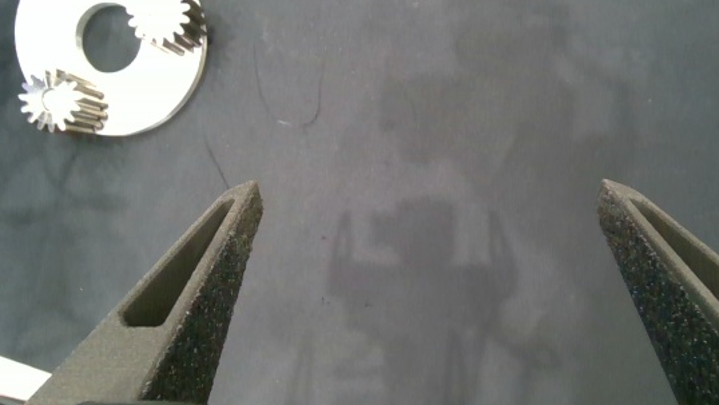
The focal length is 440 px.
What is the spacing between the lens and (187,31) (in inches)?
11.73

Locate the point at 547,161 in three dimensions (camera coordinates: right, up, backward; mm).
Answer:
(132, 29, -296)

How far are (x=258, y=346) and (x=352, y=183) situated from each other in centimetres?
13.9

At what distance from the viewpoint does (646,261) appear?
0.093m

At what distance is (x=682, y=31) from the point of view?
28.5cm

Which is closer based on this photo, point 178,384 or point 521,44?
point 178,384

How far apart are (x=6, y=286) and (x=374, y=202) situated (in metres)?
0.289

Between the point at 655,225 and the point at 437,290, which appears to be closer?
the point at 655,225

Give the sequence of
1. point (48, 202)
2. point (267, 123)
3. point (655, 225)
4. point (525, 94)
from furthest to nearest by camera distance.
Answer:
point (48, 202) > point (267, 123) > point (525, 94) > point (655, 225)

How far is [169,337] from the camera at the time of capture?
0.248 feet

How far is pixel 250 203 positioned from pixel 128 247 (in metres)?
0.261

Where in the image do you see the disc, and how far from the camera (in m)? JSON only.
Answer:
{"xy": [155, 87], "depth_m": 0.320}

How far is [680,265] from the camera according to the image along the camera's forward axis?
0.272 ft

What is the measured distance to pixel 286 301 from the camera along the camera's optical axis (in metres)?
0.320

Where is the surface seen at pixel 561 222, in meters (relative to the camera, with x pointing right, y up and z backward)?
(0.143, -0.014, -0.296)

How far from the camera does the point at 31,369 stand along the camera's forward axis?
0.347 m

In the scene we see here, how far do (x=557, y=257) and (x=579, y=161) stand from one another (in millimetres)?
69

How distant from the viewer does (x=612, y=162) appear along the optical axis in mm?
291
